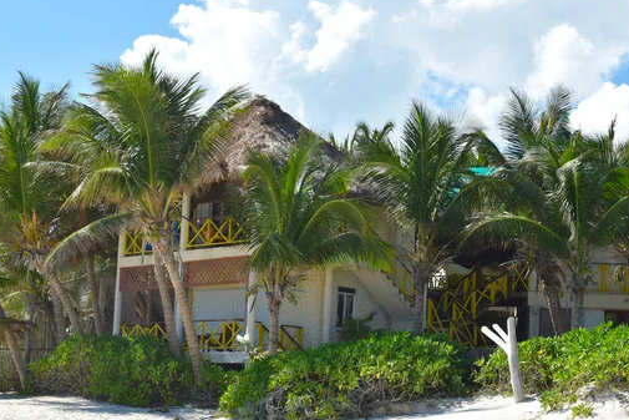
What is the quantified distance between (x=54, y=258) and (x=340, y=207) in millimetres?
6512

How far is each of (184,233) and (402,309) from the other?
5.54m

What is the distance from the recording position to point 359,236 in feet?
55.2

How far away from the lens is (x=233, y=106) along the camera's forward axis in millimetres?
17914

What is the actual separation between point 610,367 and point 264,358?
22.3 feet

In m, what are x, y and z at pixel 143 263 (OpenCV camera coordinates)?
(-4.19, 1.32, 21.69)

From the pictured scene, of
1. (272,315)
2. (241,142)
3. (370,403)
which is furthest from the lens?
(241,142)

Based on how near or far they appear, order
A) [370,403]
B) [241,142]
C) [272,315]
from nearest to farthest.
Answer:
1. [370,403]
2. [272,315]
3. [241,142]

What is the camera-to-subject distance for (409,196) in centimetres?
1787

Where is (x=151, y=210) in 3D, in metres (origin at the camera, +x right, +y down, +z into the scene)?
(-3.23, 0.00, 17.47)

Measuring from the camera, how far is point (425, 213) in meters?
17.8

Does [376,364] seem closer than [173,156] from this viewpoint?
Yes

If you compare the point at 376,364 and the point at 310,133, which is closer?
the point at 376,364

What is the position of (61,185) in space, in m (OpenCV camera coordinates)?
(-5.92, -0.58, 20.72)

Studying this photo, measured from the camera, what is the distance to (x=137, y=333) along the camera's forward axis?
21.1 meters

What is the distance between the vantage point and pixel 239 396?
1547 cm

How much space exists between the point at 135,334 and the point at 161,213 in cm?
412

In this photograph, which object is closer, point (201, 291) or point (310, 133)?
point (310, 133)

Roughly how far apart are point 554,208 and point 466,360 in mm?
3774

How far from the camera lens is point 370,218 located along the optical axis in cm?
1689

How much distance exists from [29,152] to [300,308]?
7063 mm

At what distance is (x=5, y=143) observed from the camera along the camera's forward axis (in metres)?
19.9

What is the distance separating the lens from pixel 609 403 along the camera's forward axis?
11462mm
